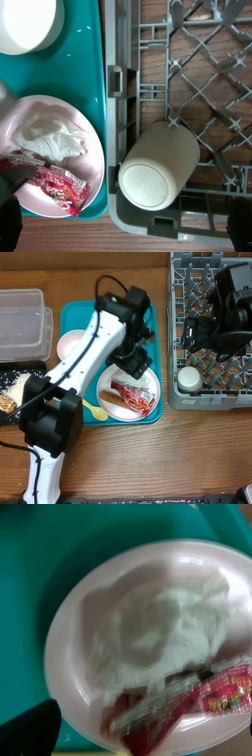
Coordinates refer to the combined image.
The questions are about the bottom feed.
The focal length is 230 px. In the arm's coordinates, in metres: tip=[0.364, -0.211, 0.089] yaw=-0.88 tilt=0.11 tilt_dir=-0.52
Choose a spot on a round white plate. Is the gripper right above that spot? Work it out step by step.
Round white plate: pixel (72, 672)
Spot straight below the gripper: (148, 660)
Error right in the image ≈ -0.055 m
Error up in the image ≈ -0.029 m
Image right, in the arm's axes = (cos(yaw), sin(yaw)) = (cos(-0.88), sin(-0.88)) = (0.637, -0.771)
Image up, in the arm's axes = (-sin(yaw), cos(yaw)) = (0.771, 0.637)
Move = error right × image right + error up × image up = -0.055 × (0.637, -0.771) + (-0.029) × (0.771, 0.637) = (-0.057, 0.024) m
New position = tip + move = (0.364, -0.211) + (-0.057, 0.024) = (0.307, -0.187) m
Length of the move = √((-0.057)² + 0.024²) = 0.062 m
Lined up (within 0.02 m)? 0.062 ≥ 0.02, so no
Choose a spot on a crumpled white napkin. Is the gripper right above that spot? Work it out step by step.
Crumpled white napkin: pixel (163, 637)
Spot straight below the gripper: (148, 660)
Error right in the image ≈ 0.009 m
Error up in the image ≈ 0.012 m
Image right, in the arm's axes = (cos(yaw), sin(yaw)) = (cos(-0.88), sin(-0.88)) = (0.637, -0.771)
Image up, in the arm's axes = (-sin(yaw), cos(yaw)) = (0.771, 0.637)
Move = error right × image right + error up × image up = 0.009 × (0.637, -0.771) + 0.012 × (0.771, 0.637) = (0.015, 0.001) m
New position = tip + move = (0.364, -0.211) + (0.015, 0.001) = (0.379, -0.210) m
Length of the move = √(0.015² + 0.001²) = 0.015 m
Lined up (within 0.02 m)? 0.015 < 0.02, so yes
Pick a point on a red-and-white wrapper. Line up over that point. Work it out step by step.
Red-and-white wrapper: pixel (212, 696)
Spot straight below the gripper: (148, 660)
Error right in the image ≈ 0.051 m
Error up in the image ≈ -0.048 m
Image right, in the arm's axes = (cos(yaw), sin(yaw)) = (cos(-0.88), sin(-0.88)) = (0.637, -0.771)
Image up, in the arm's axes = (-sin(yaw), cos(yaw)) = (0.771, 0.637)
Move = error right × image right + error up × image up = 0.051 × (0.637, -0.771) + (-0.048) × (0.771, 0.637) = (-0.005, -0.070) m
New position = tip + move = (0.364, -0.211) + (-0.005, -0.070) = (0.359, -0.281) m
Length of the move = √((-0.005)² + (-0.070)²) = 0.070 m
Lined up before the move (within 0.02 m)? 0.070 ≥ 0.02, so no
